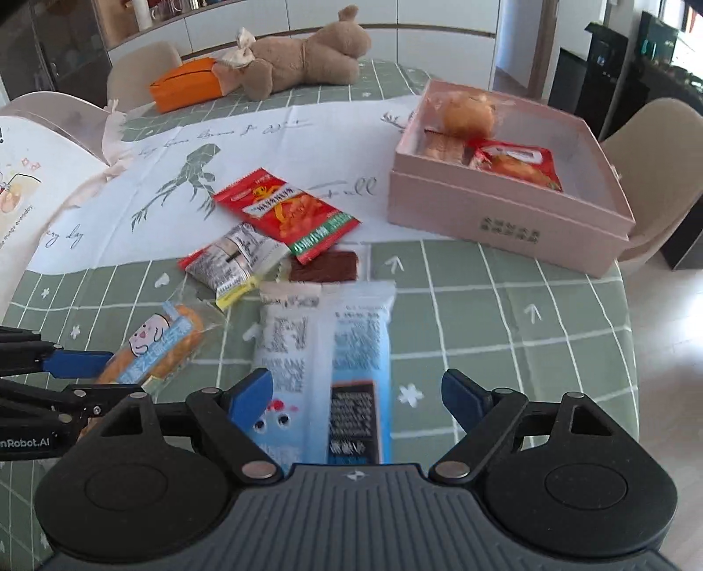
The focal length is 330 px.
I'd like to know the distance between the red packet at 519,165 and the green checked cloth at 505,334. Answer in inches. roughly 7.0 inches
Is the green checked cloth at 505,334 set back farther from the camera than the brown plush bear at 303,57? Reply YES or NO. NO
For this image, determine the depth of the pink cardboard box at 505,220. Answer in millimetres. roughly 223 millimetres
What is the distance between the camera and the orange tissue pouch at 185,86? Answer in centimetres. roughly 44.3 centimetres
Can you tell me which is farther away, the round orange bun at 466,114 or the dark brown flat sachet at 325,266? the round orange bun
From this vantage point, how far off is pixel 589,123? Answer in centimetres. roughly 149.2 centimetres
